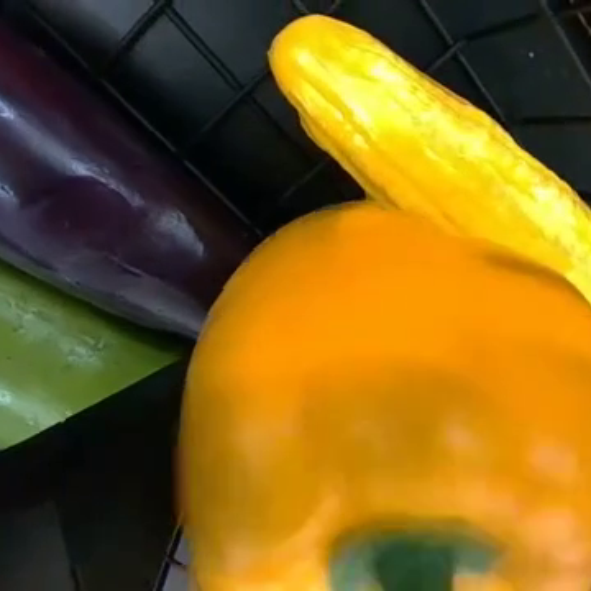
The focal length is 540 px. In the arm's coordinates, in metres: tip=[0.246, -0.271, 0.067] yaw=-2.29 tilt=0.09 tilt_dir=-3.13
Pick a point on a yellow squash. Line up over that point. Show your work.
Yellow squash: at (470, 146)
Spot straight below the gripper: (403, 382)
Gap right in the picture: about 0.018 m
Gap up in the picture: about 0.041 m
Picture right, in the arm's axes = (cos(yaw), sin(yaw)) = (cos(-2.29), sin(-2.29)) = (-0.659, -0.752)
Picture up, in the arm's axes = (-sin(yaw), cos(yaw)) = (0.752, -0.659)
Move = gap right * picture right + gap up * picture up = 0.018 * (-0.659, -0.752) + 0.041 * (0.752, -0.659) = (0.019, -0.041) m
Target = tip + move = (0.246, -0.271) + (0.019, -0.041) = (0.265, -0.312) m
Distance to move = sqrt(0.019^2 + (-0.041)^2) = 0.045 m
Lined up to begin with (within 0.02 m)? 0.045 >= 0.02, so no
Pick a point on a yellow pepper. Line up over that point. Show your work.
Yellow pepper: at (406, 394)
Spot straight below the gripper: (403, 382)
Gap right in the picture: about -0.006 m
Gap up in the picture: about 0.021 m, ignoring height (the point only appears below the landing spot because of the viewpoint)
Picture right, in the arm's axes = (cos(yaw), sin(yaw)) = (cos(-2.29), sin(-2.29)) = (-0.659, -0.752)
Picture up, in the arm's axes = (-sin(yaw), cos(yaw)) = (0.752, -0.659)
Move = gap right * picture right + gap up * picture up = -0.006 * (-0.659, -0.752) + 0.021 * (0.752, -0.659) = (0.020, -0.009) m
Target = tip + move = (0.246, -0.271) + (0.020, -0.009) = (0.266, -0.280) m
Distance to move = sqrt(0.020^2 + (-0.009)^2) = 0.022 m
Lined up to begin with (within 0.02 m)? 0.022 >= 0.02, so no
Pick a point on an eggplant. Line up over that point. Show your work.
Eggplant: at (10, 164)
Spot straight below the gripper: (403, 382)
Gap right in the picture: about -0.082 m
Gap up in the picture: about 0.039 m
Picture right, in the arm's axes = (cos(yaw), sin(yaw)) = (cos(-2.29), sin(-2.29)) = (-0.659, -0.752)
Picture up, in the arm's axes = (-sin(yaw), cos(yaw)) = (0.752, -0.659)
Move = gap right * picture right + gap up * picture up = -0.082 * (-0.659, -0.752) + 0.039 * (0.752, -0.659) = (0.083, 0.036) m
Target = tip + move = (0.246, -0.271) + (0.083, 0.036) = (0.329, -0.235) m
Distance to move = sqrt(0.083^2 + 0.036^2) = 0.090 m
Lined up to begin with (within 0.02 m)? 0.090 >= 0.02, so no
